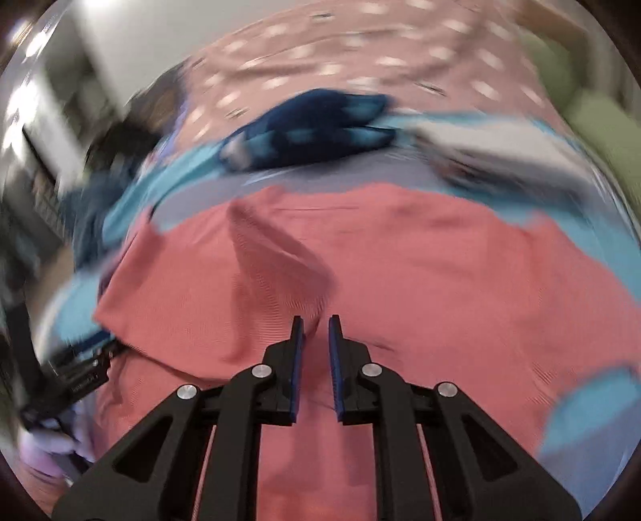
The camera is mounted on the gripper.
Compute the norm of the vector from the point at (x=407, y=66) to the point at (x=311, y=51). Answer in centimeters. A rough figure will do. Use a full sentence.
The 3D distance between the point at (x=407, y=66) and the point at (x=311, y=51) comes to 36 centimetres.

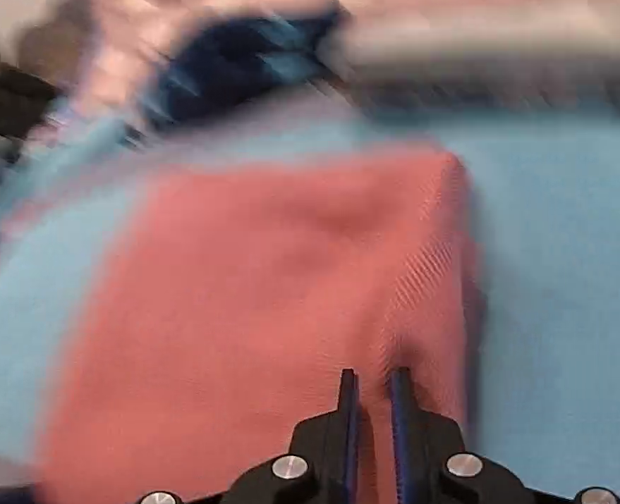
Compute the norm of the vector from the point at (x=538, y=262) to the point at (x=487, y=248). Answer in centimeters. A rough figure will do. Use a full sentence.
The 3D distance between the point at (x=538, y=262) and the point at (x=487, y=248) comes to 2 centimetres.

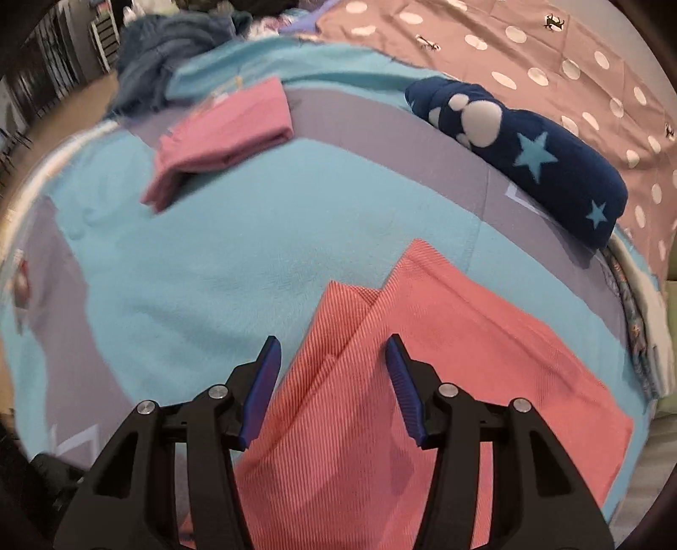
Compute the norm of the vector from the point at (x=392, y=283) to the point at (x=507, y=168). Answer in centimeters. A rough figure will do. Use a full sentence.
The 3D distance between the point at (x=392, y=283) and the point at (x=507, y=168) comes to 23 centimetres.

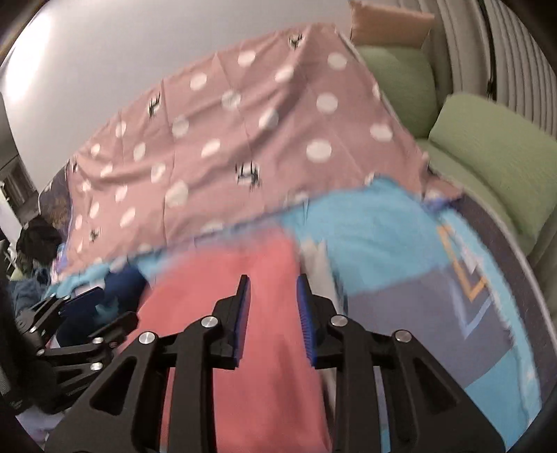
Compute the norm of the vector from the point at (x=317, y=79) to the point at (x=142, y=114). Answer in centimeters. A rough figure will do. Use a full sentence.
The 3D distance between the point at (x=317, y=79) and the point at (x=142, y=114) comes to 69 centimetres.

